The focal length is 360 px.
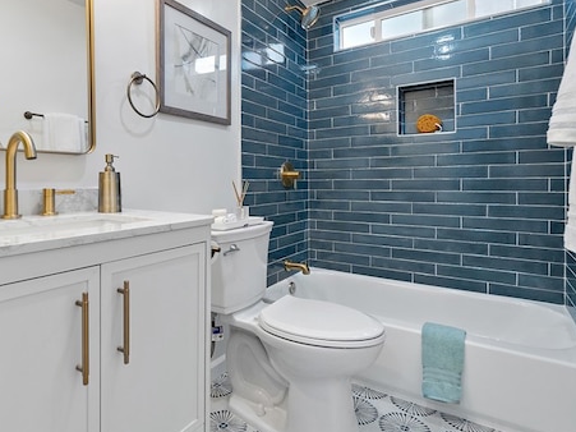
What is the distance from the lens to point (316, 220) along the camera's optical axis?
2.98 meters

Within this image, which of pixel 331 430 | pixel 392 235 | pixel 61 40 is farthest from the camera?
pixel 392 235

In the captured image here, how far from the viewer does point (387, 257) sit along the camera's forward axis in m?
2.72

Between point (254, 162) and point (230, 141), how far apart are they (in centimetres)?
25

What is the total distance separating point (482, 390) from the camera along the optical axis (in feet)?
5.82

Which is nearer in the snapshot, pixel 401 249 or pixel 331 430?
pixel 331 430

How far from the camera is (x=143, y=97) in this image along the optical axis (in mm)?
1544

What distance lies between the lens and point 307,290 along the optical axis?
8.88 feet

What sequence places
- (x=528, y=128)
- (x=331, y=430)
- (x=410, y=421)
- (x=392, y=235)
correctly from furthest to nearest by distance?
(x=392, y=235) > (x=528, y=128) > (x=410, y=421) > (x=331, y=430)

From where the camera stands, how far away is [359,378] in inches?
82.1

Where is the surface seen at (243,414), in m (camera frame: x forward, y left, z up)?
(1.75, 0.22, -0.94)

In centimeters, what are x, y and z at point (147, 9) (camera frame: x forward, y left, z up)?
(153, 63, 93)

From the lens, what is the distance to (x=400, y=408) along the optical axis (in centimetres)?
190

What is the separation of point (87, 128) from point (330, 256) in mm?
2050

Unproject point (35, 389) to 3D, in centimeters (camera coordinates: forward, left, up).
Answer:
(73, 53, -36)

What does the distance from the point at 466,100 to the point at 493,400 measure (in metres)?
1.72

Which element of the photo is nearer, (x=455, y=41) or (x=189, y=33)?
(x=189, y=33)

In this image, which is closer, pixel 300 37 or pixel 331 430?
pixel 331 430

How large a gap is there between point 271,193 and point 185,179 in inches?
30.9

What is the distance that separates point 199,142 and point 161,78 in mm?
389

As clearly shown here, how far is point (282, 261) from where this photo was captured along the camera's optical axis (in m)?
2.60

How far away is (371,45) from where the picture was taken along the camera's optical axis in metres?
2.66

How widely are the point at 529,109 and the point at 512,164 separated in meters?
0.33
